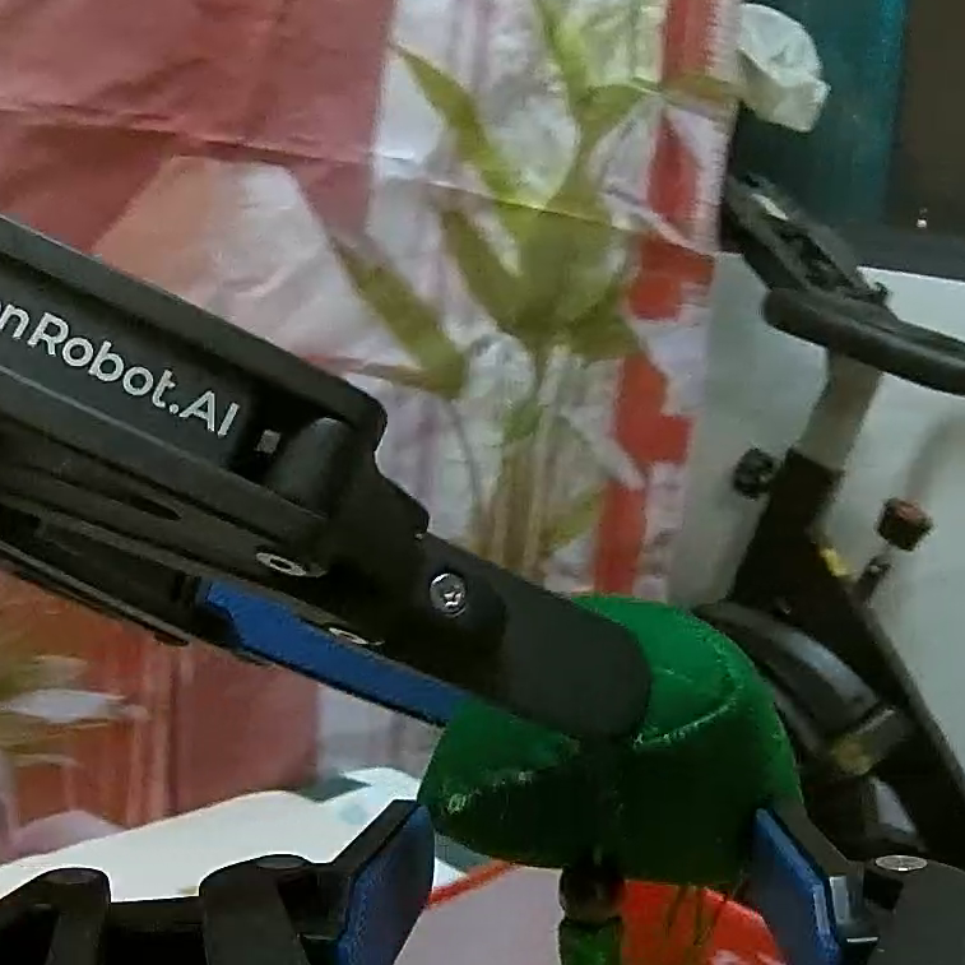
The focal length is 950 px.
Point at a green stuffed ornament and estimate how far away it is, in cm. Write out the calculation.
Pixel: (664, 805)
Endpoints: (437, 746), (675, 884)
Size in the image = sqrt((675 - 437)^2 + (884 - 746)^2) = 275 px
Actual size: about 4.5 cm
Depth = focal length * actual size / size in the image = 950 * 4.5 / 275 = 15.5 cm
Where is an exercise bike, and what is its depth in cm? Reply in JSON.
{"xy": [884, 782], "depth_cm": 92.3}
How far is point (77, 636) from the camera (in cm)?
50.6
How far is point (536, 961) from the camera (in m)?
0.42
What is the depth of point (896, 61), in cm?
125.5
